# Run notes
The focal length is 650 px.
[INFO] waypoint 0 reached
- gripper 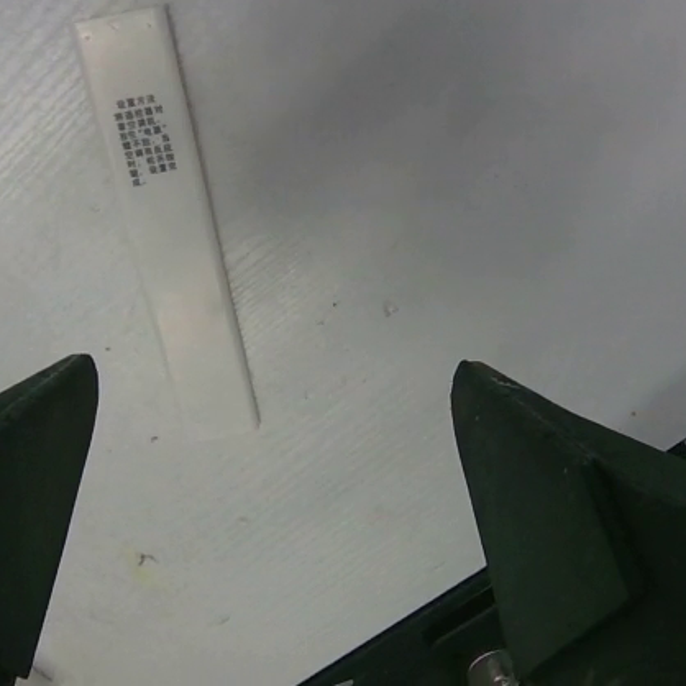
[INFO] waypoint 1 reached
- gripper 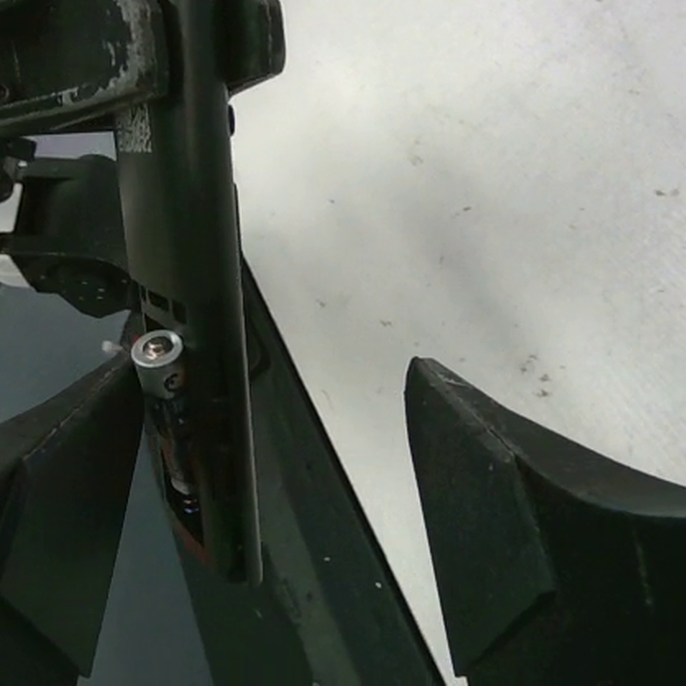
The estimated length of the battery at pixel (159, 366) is 0.013 m.
